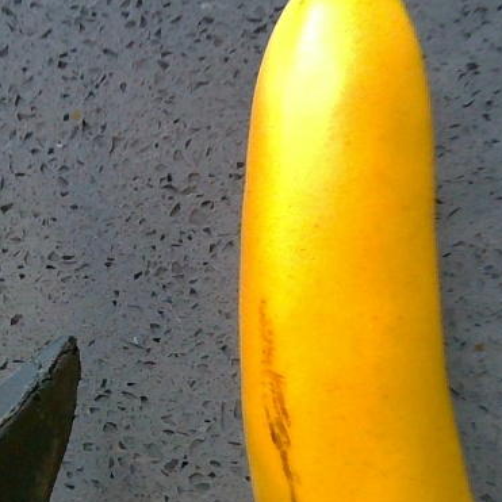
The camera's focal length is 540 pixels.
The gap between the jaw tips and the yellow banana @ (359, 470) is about 24 millimeters.
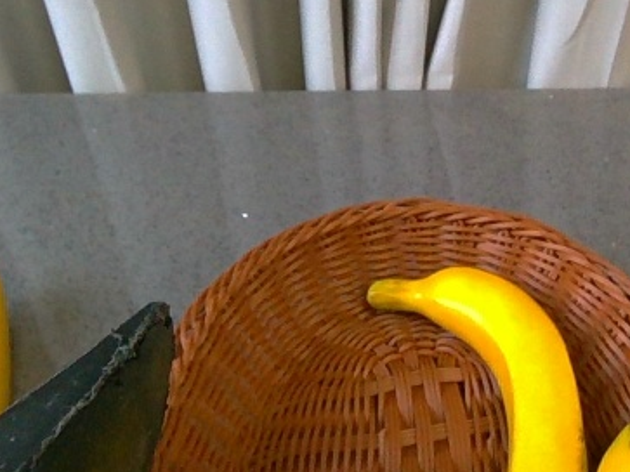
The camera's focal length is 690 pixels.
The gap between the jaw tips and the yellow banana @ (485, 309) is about 249 millimeters.
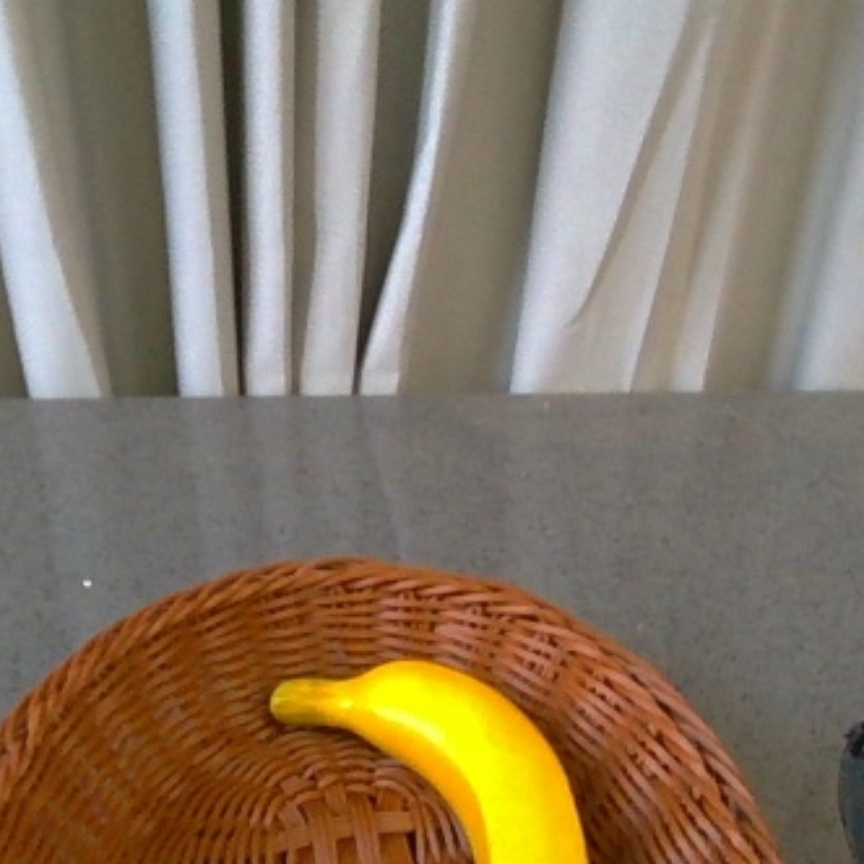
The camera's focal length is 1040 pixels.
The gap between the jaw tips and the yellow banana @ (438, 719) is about 251 millimeters.
